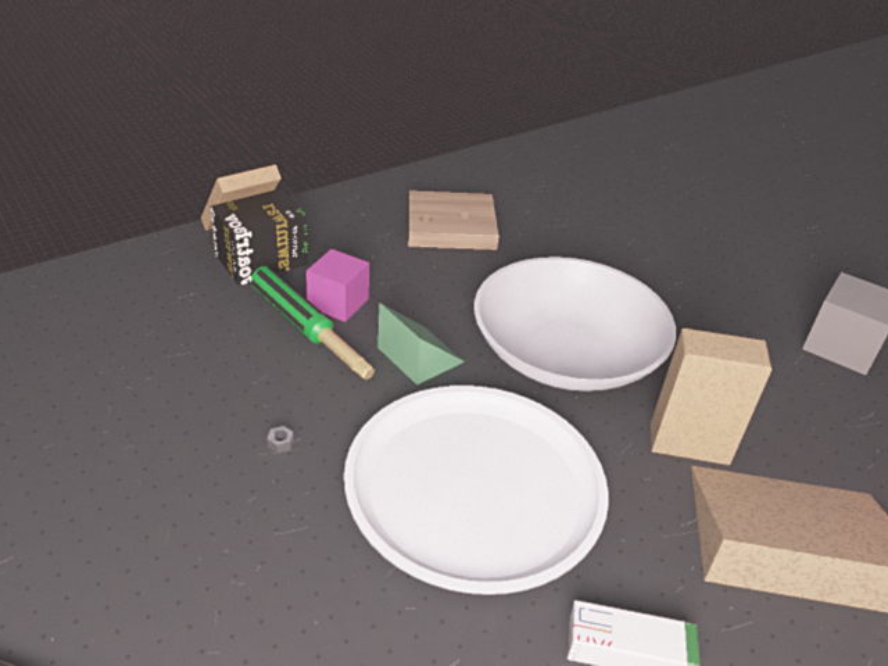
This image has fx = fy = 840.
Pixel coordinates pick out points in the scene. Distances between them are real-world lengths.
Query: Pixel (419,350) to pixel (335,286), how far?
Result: 8.3 cm
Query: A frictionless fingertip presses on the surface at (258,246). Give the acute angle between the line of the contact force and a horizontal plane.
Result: 0 degrees
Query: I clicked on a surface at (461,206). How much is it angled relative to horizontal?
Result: 1 degree
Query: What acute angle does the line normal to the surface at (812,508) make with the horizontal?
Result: 67 degrees
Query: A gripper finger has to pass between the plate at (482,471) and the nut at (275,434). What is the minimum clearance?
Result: 3.5 cm
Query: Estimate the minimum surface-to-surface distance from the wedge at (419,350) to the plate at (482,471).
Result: 1.8 cm
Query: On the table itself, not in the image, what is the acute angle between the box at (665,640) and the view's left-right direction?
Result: 9 degrees
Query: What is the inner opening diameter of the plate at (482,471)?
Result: 13.0 cm
